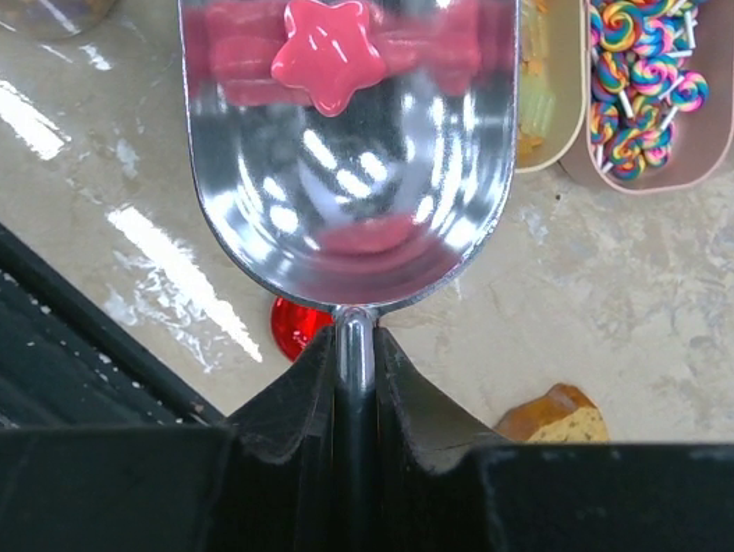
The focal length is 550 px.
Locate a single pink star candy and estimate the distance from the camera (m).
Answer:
(329,53), 0.113 m

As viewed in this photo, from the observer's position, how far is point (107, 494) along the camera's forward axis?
3.2cm

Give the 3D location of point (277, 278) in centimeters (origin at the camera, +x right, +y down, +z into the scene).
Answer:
(-2.0, 0.0, 12.1)

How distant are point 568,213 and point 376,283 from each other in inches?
10.97

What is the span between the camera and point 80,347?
30.6cm

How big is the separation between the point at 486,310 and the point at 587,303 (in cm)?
7.5

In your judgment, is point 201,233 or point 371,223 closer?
point 371,223

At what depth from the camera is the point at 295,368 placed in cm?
11.4

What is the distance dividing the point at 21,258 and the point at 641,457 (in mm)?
330

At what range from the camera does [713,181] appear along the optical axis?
38.4 cm

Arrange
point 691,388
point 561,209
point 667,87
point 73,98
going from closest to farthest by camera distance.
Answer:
point 73,98 < point 667,87 < point 561,209 < point 691,388

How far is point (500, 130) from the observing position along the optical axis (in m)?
0.118

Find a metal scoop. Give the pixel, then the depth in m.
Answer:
(350, 194), 0.120 m

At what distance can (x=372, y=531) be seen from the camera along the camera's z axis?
0.086 m

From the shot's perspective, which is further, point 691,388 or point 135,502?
point 691,388

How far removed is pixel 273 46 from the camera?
0.114 meters

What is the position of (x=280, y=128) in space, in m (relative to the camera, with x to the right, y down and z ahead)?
(-0.019, -0.032, 0.118)

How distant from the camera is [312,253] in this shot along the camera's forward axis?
0.121 m

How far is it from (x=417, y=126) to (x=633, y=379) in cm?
35.6
